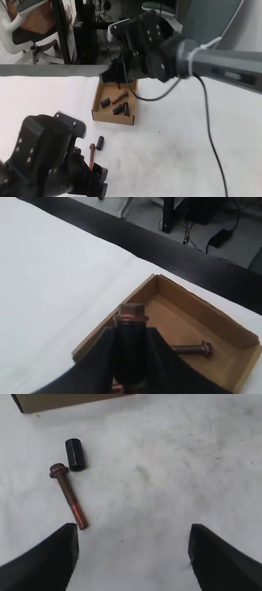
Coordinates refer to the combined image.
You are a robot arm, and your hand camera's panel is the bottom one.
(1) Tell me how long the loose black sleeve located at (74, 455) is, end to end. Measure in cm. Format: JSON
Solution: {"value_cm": 3.6}
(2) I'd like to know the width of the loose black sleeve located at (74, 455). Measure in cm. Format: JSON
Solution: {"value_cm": 1.7}
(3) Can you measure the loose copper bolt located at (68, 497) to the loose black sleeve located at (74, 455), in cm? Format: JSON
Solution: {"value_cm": 4.5}
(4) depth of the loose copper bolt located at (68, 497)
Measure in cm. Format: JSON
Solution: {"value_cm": 20.5}
